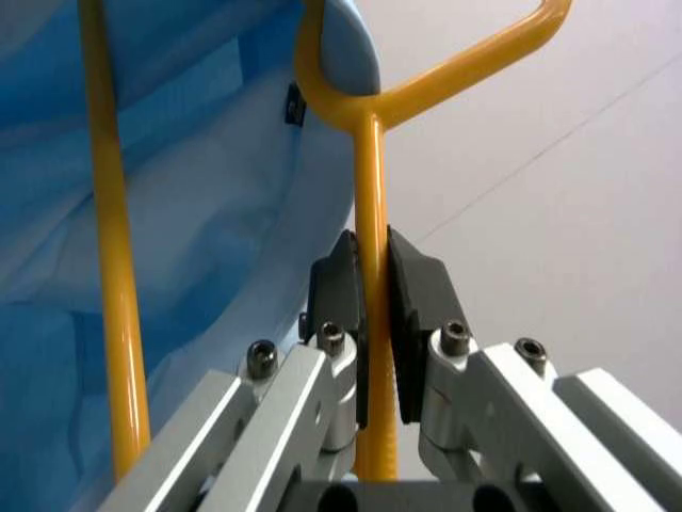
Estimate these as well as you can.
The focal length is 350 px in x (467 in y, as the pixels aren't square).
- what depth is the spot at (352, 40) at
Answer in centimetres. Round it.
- 14 centimetres
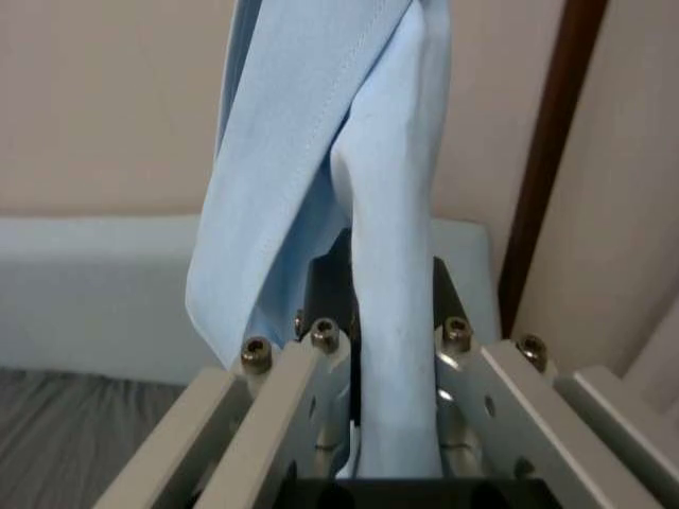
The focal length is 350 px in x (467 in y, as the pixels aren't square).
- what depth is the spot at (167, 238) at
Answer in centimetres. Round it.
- 81 centimetres
